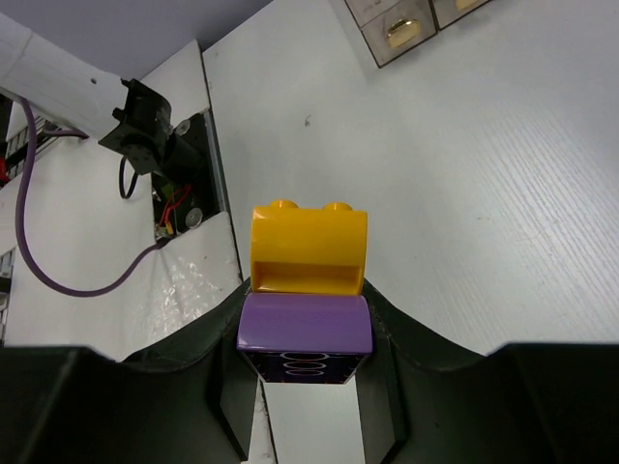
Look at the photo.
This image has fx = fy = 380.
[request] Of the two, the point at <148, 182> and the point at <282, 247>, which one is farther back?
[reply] The point at <148, 182> lies farther out.
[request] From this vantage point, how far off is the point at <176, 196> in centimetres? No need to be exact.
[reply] 55 cm or so.
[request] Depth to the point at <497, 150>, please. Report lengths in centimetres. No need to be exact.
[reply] Around 36 cm.
